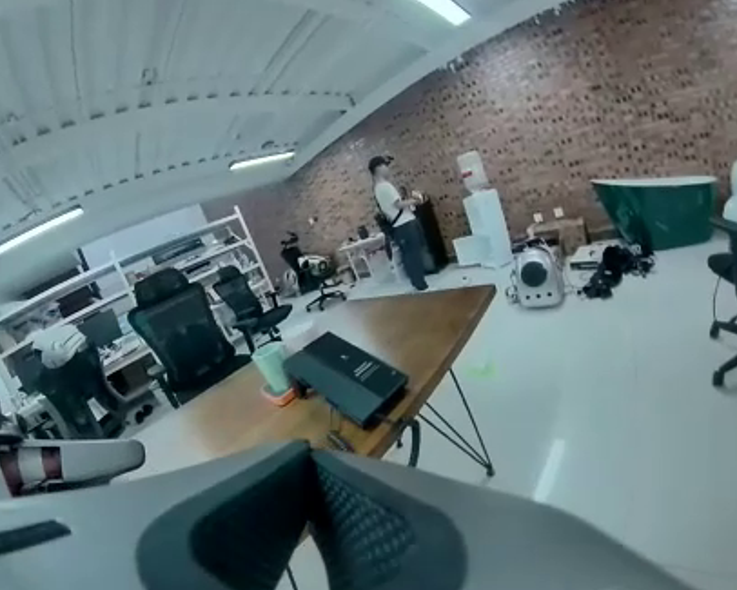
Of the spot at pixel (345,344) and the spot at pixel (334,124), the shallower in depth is the spot at pixel (345,344).
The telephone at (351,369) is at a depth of 41.6 centimeters.
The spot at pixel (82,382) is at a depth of 105.5 centimeters.
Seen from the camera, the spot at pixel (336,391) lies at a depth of 38.5 centimeters.
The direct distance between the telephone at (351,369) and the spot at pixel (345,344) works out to 5.9 centimeters.
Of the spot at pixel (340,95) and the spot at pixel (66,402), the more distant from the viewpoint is the spot at pixel (340,95).
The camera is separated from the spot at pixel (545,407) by 105.5 centimeters.
